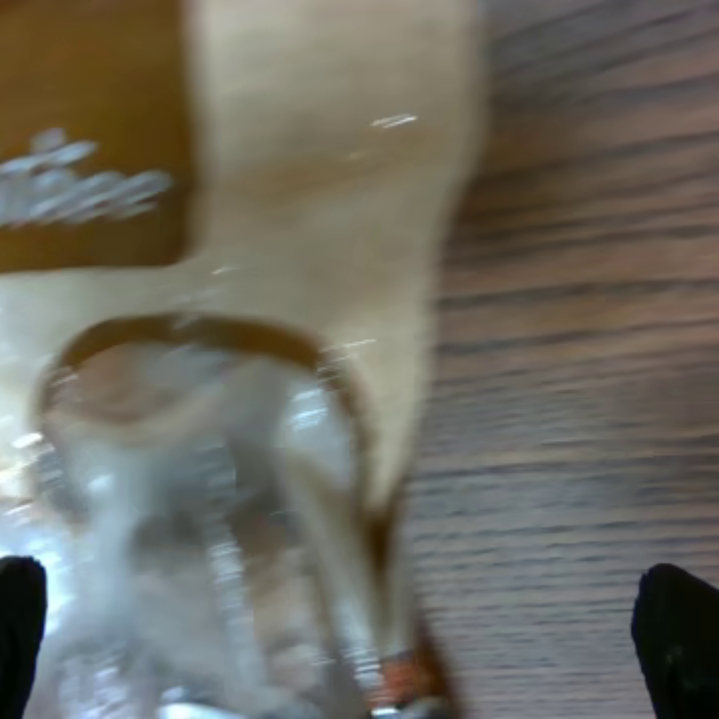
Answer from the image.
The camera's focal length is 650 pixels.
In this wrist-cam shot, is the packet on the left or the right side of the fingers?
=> left
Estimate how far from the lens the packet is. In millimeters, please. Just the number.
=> 114
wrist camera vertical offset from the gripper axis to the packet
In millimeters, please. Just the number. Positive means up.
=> 47
